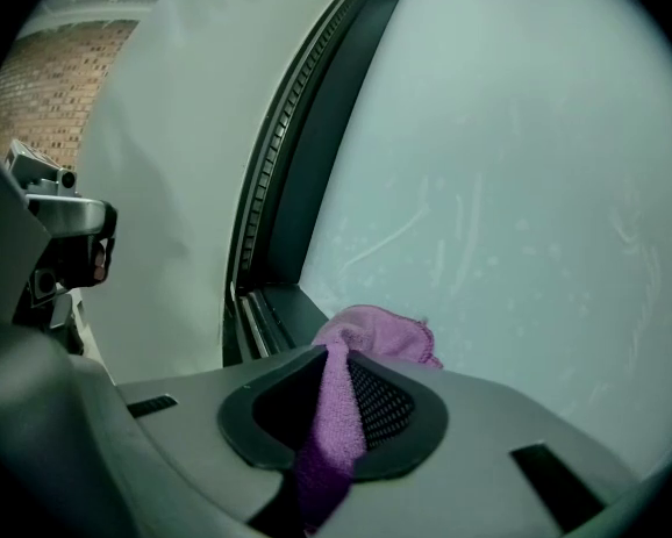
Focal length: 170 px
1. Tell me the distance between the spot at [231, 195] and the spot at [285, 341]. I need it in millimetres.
About 234 millimeters, straight-line.
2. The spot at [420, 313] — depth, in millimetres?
That's 115 millimeters.
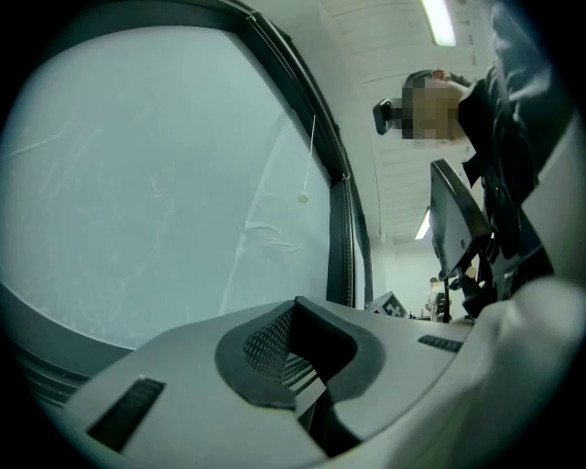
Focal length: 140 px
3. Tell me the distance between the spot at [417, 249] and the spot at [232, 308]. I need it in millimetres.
About 3940 millimeters, straight-line.
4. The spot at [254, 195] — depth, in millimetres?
That's 229 millimeters.
